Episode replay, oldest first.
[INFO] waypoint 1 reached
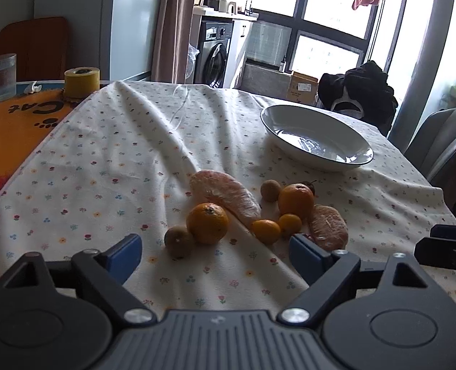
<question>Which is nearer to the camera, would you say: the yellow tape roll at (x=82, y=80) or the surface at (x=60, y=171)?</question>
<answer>The surface at (x=60, y=171).</answer>
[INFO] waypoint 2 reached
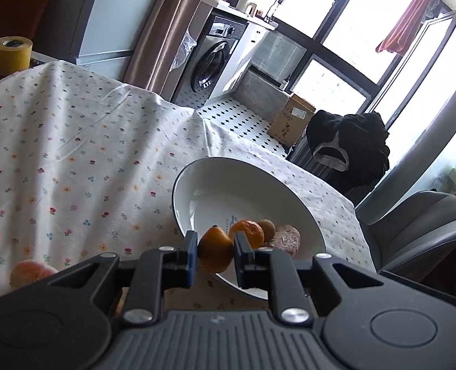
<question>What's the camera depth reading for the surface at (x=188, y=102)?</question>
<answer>Approximately 1889 millimetres.</answer>
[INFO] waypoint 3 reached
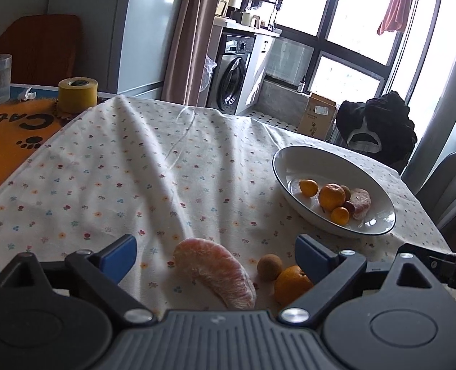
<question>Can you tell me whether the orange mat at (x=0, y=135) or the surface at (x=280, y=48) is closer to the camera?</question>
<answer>The orange mat at (x=0, y=135).</answer>
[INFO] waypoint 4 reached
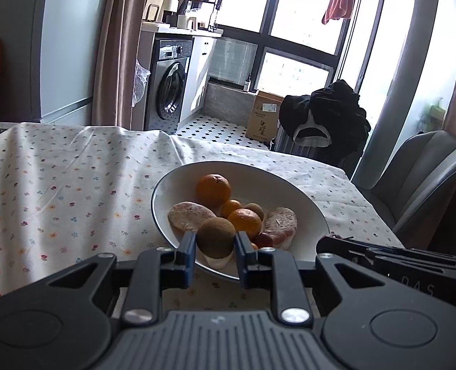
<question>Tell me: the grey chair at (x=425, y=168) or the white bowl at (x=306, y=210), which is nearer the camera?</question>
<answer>The white bowl.</answer>
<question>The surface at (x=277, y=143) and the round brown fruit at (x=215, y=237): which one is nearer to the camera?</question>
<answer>The round brown fruit at (x=215, y=237).</answer>
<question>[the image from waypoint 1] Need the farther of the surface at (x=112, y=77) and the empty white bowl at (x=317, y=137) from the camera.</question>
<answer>The surface at (x=112, y=77).</answer>
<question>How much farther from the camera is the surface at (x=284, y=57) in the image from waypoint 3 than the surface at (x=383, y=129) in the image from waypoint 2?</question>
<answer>1576 millimetres.</answer>
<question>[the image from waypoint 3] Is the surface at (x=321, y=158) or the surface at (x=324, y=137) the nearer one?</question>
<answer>The surface at (x=321, y=158).</answer>
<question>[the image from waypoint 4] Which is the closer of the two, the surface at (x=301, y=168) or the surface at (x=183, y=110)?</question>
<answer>The surface at (x=301, y=168).</answer>
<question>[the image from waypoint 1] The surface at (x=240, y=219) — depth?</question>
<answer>Approximately 273 millimetres.</answer>
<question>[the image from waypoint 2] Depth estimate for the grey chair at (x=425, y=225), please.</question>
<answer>Approximately 920 millimetres.</answer>
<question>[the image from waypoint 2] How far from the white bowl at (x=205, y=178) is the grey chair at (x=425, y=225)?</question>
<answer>Approximately 1081 millimetres.</answer>
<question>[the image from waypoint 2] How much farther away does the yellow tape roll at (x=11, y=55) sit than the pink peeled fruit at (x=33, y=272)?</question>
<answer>Approximately 136 millimetres.</answer>
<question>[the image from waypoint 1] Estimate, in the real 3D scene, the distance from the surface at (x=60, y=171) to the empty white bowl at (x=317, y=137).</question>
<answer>Approximately 431 millimetres.</answer>
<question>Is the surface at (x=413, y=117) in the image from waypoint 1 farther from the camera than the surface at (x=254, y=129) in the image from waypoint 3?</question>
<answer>Yes.</answer>
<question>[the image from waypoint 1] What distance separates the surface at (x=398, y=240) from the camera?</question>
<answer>Approximately 299 millimetres.</answer>
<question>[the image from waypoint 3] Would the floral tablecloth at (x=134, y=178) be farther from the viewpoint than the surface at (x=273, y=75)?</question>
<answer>No.</answer>
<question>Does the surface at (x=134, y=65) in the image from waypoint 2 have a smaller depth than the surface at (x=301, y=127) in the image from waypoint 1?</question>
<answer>No.</answer>
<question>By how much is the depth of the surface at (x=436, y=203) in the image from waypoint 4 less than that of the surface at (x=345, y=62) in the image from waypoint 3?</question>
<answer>1652 millimetres.</answer>
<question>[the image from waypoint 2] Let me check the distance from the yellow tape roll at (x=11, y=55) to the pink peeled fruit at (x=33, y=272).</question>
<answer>Approximately 370 millimetres.</answer>
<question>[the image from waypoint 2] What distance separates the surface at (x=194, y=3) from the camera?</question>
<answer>Approximately 1011 millimetres.</answer>
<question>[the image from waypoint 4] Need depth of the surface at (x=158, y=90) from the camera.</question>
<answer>Approximately 1624 millimetres.</answer>
